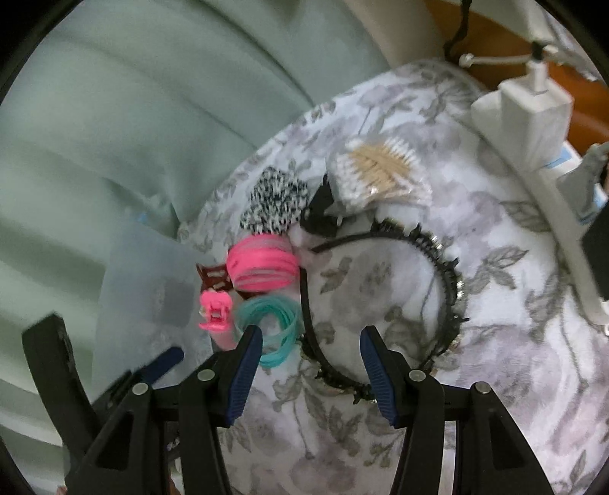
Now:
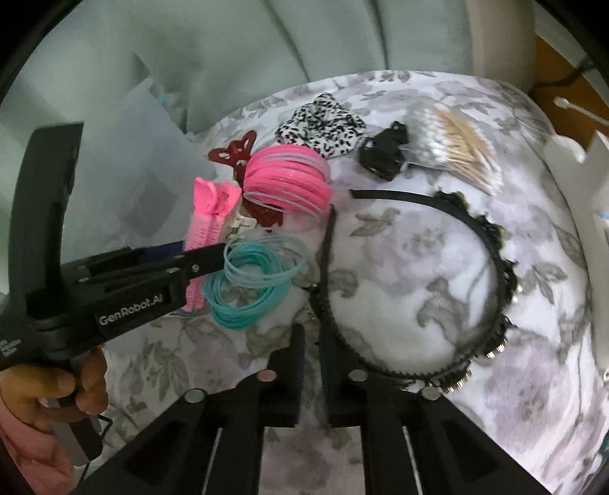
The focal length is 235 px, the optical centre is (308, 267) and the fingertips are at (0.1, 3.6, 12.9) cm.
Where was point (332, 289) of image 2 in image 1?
[319, 341]
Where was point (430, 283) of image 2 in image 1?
[387, 314]
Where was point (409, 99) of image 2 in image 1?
[339, 133]
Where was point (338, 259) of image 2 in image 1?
[316, 315]
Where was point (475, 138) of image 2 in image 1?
[391, 161]
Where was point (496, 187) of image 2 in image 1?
[428, 196]
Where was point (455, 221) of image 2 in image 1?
[398, 248]
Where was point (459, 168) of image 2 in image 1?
[388, 197]
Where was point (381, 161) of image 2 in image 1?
[320, 225]
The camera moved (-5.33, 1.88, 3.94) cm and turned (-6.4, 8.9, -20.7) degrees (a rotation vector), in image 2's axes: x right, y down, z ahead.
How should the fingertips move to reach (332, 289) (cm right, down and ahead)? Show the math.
In image 1: (319, 341)
Lens distortion: small
Without the rotation = (319, 341) rotated by (6.4, -8.9, 20.7) degrees = (261, 307)
Disparity in x = 261 - 332 = -71 px
Pixels from centre = 261 - 308 = -47 px
Depth = (focal length * move right - pixels from centre * move ahead) / disparity = (235 * (-5.33) - (-47) * 3.94) / (-71) = (-1252.55 - (-185.18)) / (-71) = -1067.37 / (-71) = 15.0 cm
Right of the camera = (x - centre x) * depth / focal length = (332 - 308) * 15.0 / 235 = 1.5 cm
Down from the camera = (y - centre y) * depth / focal length = (289 - 267) * 15.0 / 235 = 1.4 cm
From the fingertips = (right, down, depth) - fingertips = (1.5, 1.4, 15.0) - (0.1, 3.6, 12.9) = (1.4, -2.2, 2.1) cm
Between the fingers? no
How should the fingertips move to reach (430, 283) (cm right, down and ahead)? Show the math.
In image 1: (387, 314)
Lens distortion: too large to triangulate
Estimated depth ~ 12.5 cm
Right of the camera ~ 7.2 cm
Down from the camera ~ 0.9 cm
From the fingertips = (right, down, depth) - fingertips = (7.2, 0.9, 12.5) - (0.1, 3.6, 12.9) = (7.1, -2.7, -0.4) cm
Between the fingers? no
